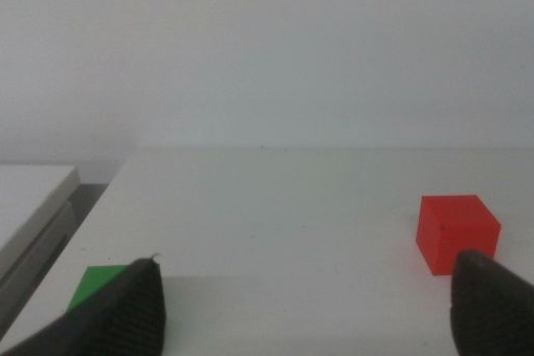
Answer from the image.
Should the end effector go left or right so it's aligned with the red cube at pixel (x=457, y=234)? right
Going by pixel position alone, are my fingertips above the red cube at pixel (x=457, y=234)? no
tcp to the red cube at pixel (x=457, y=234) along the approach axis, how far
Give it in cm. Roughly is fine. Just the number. 25
